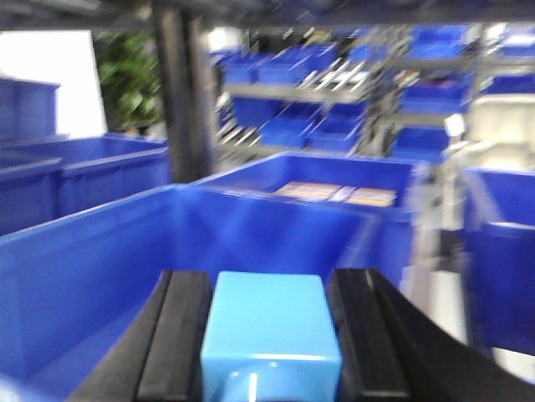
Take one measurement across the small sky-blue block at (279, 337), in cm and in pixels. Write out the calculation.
Actual size ≈ 2.8 cm
Opposite edges: (204, 337), (335, 337)
Size in the image = 335 - 204 = 131 px
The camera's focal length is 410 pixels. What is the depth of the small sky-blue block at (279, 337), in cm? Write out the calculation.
Depth = focal length · actual size / size in the image = 410 · 2.8 / 131 = 8.8 cm
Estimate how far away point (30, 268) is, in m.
0.429
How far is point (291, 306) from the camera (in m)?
0.099
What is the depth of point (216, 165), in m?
0.969
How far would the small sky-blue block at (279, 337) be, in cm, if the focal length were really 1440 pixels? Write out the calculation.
Depth = focal length · actual size / size in the image = 1440 · 2.8 / 131 = 30.8 cm
